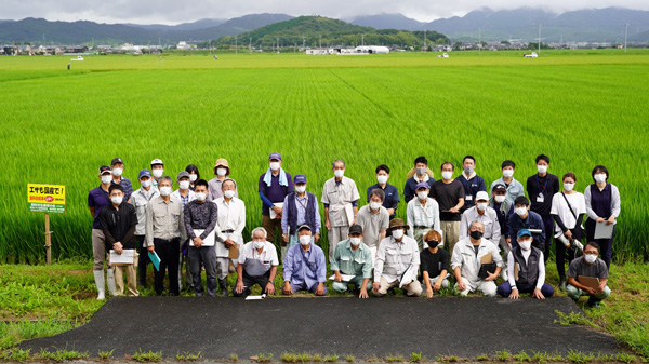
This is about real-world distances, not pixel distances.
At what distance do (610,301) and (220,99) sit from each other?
3022cm

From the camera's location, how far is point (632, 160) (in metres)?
15.4

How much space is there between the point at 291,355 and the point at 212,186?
12.8 feet

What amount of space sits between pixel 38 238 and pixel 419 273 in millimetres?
6180

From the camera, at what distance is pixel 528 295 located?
827 centimetres

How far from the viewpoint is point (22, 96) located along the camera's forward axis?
38.0 meters

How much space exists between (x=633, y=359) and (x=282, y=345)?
3507 mm

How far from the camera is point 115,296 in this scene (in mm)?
8250

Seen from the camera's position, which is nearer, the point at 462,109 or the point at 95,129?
the point at 95,129

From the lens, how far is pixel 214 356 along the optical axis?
6.38 m

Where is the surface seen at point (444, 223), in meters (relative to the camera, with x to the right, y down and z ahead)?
(1.79, 0.61, 9.49)

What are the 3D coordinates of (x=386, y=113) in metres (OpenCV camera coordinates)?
(2.78, -3.04, 28.38)

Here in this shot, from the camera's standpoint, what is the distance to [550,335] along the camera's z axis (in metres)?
6.86

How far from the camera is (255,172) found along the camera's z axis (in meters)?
14.2

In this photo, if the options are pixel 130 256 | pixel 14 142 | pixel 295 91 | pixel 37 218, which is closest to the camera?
pixel 130 256

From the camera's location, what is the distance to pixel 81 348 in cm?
659

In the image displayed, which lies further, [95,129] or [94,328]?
[95,129]

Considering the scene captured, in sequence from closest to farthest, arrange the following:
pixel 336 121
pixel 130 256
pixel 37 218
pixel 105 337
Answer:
1. pixel 105 337
2. pixel 130 256
3. pixel 37 218
4. pixel 336 121

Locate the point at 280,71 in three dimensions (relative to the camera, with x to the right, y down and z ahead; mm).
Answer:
(-5010, -12617, 72625)

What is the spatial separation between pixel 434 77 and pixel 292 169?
43805 mm

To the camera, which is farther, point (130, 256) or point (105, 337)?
point (130, 256)

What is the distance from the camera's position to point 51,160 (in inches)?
638

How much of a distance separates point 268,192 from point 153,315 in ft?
9.30
